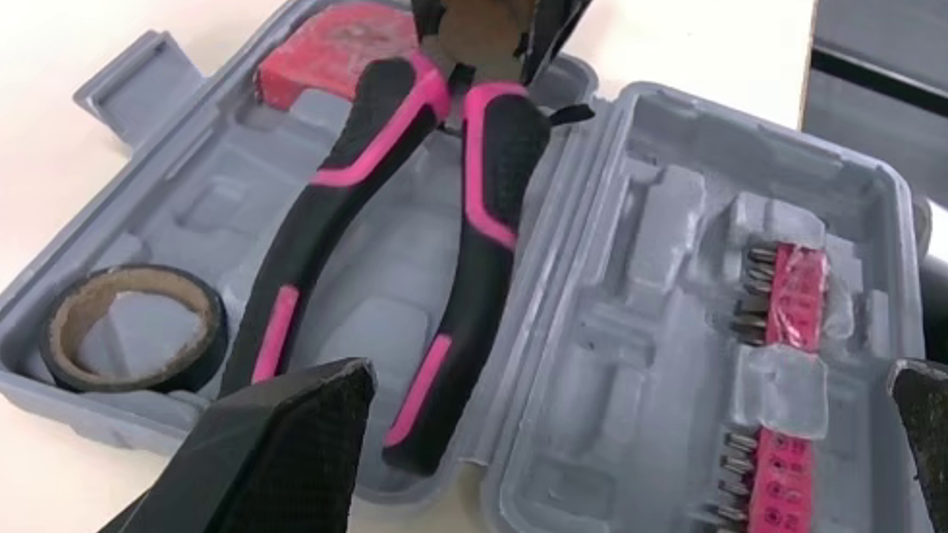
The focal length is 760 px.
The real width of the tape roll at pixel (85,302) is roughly 0.044 m.
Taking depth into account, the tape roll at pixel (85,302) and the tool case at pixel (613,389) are 0.146 m apart.
